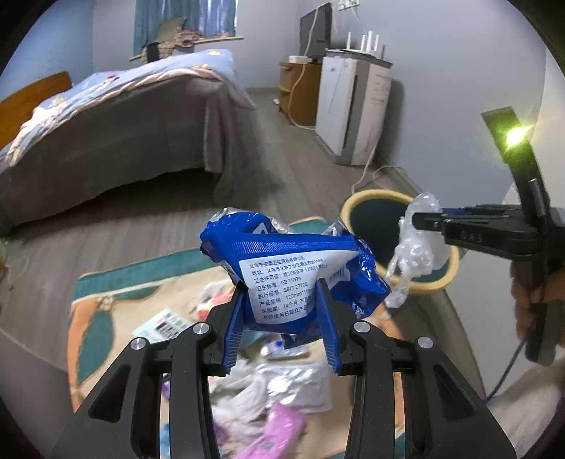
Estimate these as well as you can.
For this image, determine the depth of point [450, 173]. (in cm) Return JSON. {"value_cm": 64.4}
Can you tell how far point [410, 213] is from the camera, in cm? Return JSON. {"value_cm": 20.9}
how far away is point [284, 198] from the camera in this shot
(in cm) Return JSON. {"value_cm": 84.3}
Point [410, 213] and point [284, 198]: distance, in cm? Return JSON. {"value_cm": 65.8}
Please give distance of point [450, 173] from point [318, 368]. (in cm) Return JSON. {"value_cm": 84.0}
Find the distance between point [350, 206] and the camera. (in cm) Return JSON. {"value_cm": 39.9}
